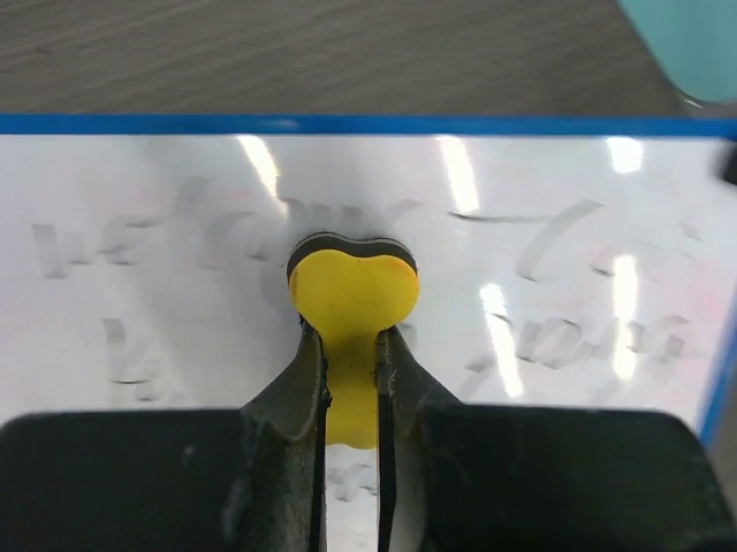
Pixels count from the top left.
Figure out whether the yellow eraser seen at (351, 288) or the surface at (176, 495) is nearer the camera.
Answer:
surface at (176, 495)
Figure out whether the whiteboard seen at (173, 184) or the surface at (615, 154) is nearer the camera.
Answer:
whiteboard seen at (173, 184)
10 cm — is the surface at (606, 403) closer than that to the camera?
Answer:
No.
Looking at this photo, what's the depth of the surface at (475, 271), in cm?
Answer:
15.1
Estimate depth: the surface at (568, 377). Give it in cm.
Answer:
17.5
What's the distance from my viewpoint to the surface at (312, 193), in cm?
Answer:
12.9
